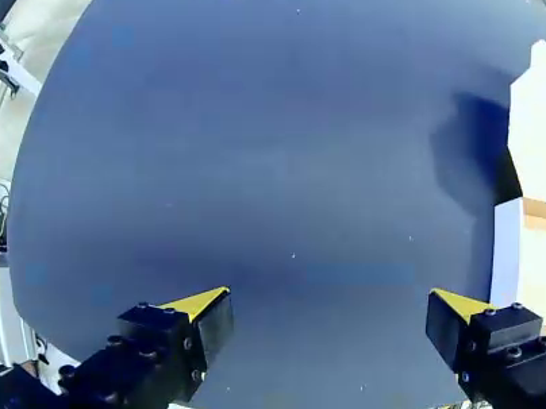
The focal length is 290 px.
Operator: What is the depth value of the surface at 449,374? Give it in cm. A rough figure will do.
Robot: 21 cm from the camera.
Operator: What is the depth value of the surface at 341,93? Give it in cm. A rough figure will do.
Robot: 25 cm from the camera.
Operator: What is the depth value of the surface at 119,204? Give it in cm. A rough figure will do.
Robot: 24 cm from the camera.
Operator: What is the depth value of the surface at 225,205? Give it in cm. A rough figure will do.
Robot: 23 cm from the camera.
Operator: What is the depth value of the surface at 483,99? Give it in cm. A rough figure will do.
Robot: 24 cm from the camera.
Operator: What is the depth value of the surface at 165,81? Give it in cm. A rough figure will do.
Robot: 25 cm from the camera.
